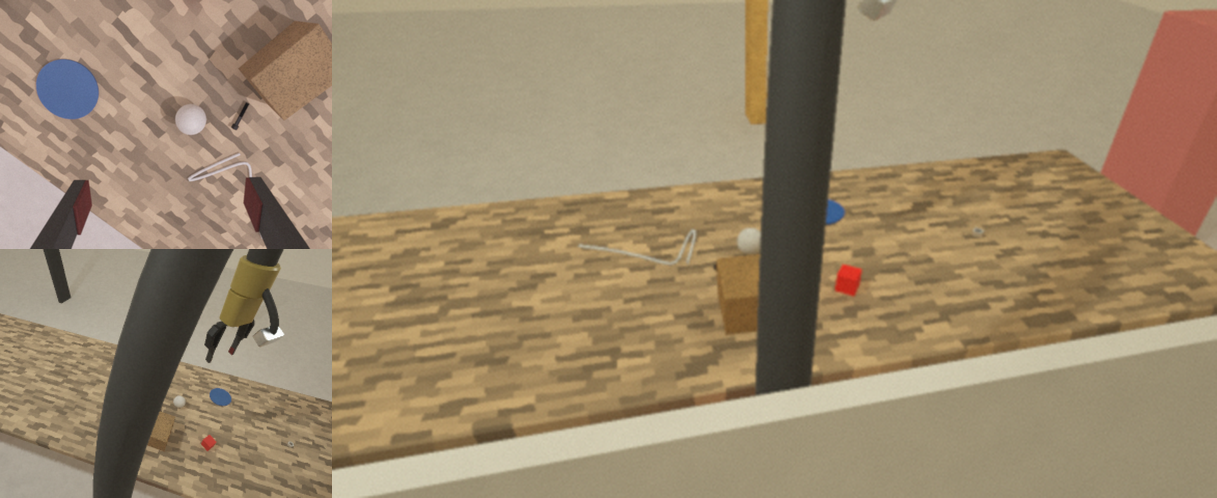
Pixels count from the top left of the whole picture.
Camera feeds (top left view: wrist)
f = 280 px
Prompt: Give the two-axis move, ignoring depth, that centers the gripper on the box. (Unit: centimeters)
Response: 14 cm right, then 2 cm up.

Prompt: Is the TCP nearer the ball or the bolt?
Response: The ball.

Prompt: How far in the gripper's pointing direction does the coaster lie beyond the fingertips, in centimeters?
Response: 27 cm.

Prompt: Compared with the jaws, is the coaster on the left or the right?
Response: Left.

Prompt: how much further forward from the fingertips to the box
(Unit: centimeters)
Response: 21 cm.

